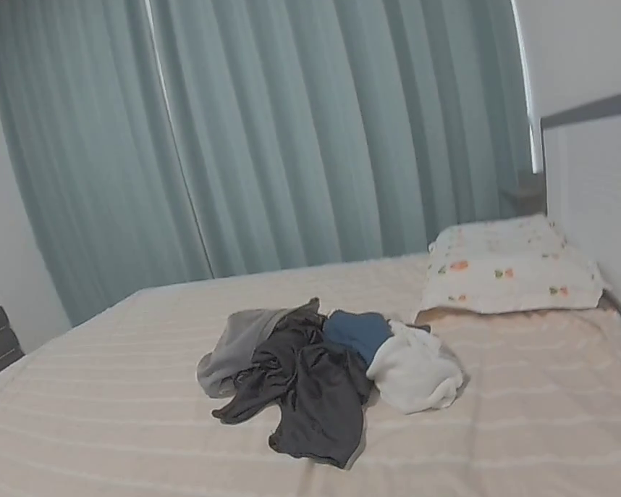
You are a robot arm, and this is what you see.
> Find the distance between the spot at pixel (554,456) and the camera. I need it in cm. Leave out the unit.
36.3
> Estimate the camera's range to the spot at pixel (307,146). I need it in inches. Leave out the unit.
71.5
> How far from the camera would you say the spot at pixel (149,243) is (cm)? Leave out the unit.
225.5
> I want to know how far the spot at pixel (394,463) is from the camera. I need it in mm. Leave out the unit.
425
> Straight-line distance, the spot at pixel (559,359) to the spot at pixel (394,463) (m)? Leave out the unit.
0.370
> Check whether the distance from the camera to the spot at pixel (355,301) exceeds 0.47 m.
Yes
